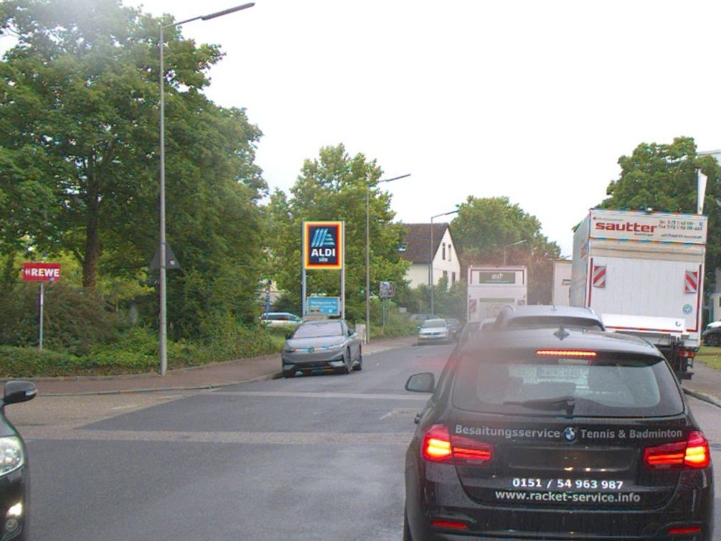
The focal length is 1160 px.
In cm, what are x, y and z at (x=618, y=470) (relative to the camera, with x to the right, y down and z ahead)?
(134, 99, 590)

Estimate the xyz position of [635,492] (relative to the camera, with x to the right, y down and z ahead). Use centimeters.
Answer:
(141, 109, 583)

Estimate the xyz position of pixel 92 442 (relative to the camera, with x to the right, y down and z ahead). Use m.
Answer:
(-3.21, 1.98, 14.37)

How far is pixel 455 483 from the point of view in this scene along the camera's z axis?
19.4 ft

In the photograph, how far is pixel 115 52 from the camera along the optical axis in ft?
101

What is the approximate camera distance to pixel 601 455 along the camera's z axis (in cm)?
591

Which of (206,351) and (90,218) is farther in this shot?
(206,351)

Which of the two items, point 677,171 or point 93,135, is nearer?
point 93,135

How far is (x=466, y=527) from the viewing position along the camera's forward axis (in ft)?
19.2

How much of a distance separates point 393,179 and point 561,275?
1734 centimetres

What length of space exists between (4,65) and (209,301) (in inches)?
342

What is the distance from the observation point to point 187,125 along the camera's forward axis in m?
32.2

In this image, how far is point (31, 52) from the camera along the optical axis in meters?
33.8

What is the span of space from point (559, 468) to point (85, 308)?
2468 centimetres

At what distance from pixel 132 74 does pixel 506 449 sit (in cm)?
2562

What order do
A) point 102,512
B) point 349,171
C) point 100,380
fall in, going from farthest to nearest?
point 349,171 > point 100,380 > point 102,512

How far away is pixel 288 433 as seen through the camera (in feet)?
50.0

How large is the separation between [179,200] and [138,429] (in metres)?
16.5

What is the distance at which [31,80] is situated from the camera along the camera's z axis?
103ft

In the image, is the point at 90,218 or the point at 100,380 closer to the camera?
the point at 100,380

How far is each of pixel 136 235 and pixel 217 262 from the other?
142 inches

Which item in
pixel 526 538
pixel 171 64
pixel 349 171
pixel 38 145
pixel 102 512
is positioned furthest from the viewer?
pixel 349 171

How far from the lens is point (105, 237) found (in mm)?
38323
